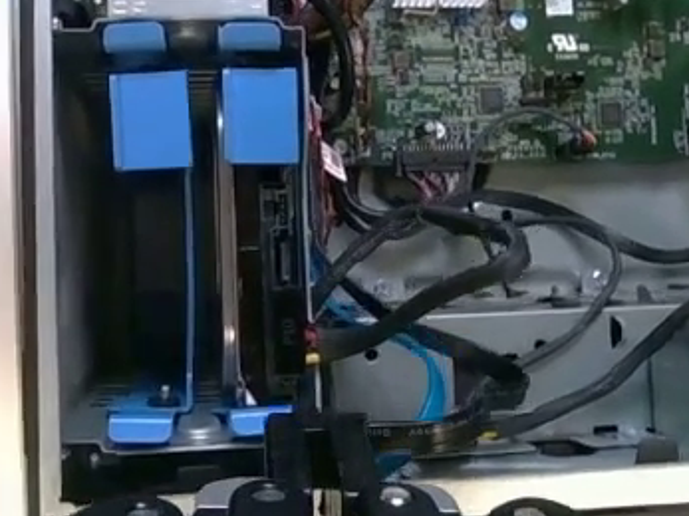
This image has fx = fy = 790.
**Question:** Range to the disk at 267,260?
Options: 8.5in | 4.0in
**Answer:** 8.5in

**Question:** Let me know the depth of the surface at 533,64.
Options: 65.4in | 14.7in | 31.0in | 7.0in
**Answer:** 14.7in

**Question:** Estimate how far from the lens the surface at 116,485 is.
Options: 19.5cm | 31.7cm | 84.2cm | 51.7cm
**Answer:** 19.5cm

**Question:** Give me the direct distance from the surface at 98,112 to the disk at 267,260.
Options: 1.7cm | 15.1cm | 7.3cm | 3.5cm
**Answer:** 7.3cm

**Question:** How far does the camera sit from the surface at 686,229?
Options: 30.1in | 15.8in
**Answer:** 15.8in

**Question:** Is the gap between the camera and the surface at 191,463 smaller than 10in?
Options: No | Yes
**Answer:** Yes

